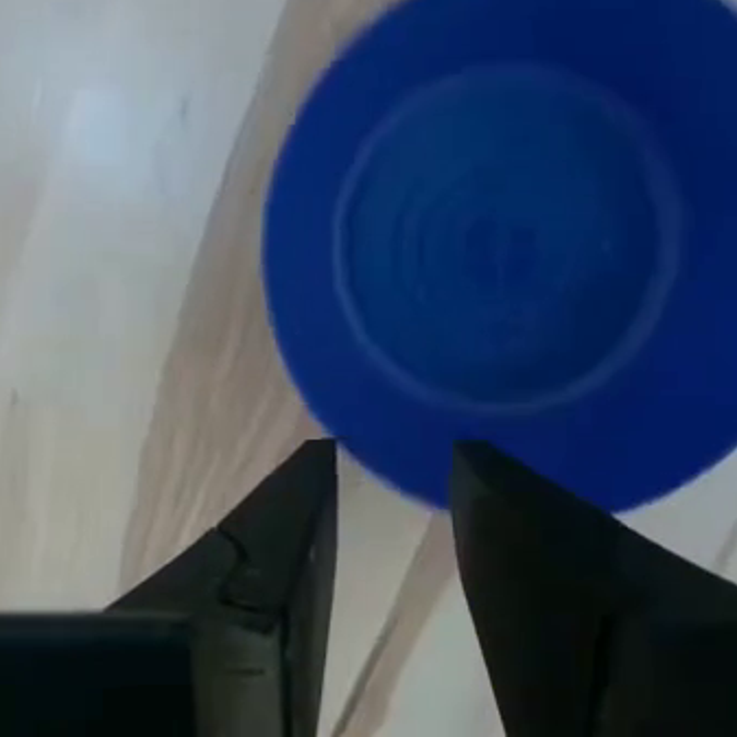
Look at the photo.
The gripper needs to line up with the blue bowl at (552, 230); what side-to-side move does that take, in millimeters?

Estimate: 50 millimeters right.

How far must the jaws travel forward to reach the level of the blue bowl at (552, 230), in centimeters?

Estimated 10.1 centimeters.

